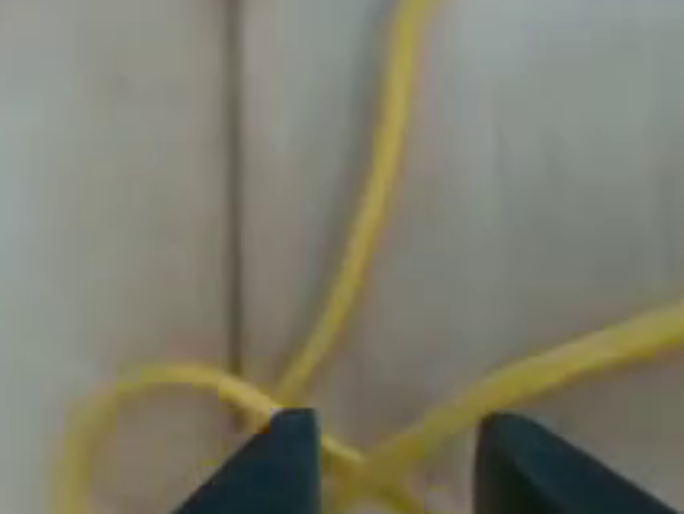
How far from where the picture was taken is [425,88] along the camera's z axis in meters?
0.105

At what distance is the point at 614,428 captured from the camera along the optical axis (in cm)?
10.6

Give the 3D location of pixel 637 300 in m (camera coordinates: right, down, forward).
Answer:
(0.029, 0.004, 0.104)

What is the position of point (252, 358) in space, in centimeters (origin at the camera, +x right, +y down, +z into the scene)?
(-1.0, 1.1, 11.4)

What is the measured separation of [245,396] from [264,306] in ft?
0.033

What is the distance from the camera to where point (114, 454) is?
4.67 inches

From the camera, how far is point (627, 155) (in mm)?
102

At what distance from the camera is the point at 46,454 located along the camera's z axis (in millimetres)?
121

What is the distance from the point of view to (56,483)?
12.1 centimetres

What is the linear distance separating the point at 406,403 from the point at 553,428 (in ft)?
0.051

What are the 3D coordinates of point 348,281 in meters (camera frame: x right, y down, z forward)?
(0.001, 0.003, 0.110)

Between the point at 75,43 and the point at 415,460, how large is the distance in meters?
0.058

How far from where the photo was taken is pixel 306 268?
0.363 feet

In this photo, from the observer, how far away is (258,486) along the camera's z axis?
84 millimetres

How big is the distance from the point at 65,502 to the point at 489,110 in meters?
0.066

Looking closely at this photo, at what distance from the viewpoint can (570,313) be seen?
0.346 feet
